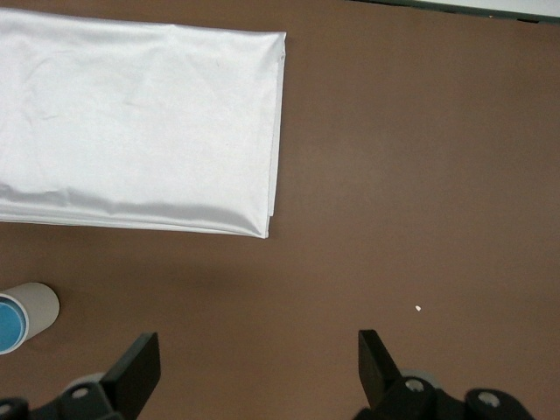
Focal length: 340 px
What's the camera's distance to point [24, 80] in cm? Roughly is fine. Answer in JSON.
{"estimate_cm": 57}
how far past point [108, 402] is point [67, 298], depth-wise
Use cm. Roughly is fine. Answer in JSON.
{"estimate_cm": 49}
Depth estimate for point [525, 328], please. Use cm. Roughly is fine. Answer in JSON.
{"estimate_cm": 61}
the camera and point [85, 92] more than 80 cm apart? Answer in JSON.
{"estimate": false}
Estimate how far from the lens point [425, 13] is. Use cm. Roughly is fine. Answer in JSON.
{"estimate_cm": 58}
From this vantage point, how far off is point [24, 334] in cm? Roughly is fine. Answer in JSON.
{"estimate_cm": 50}
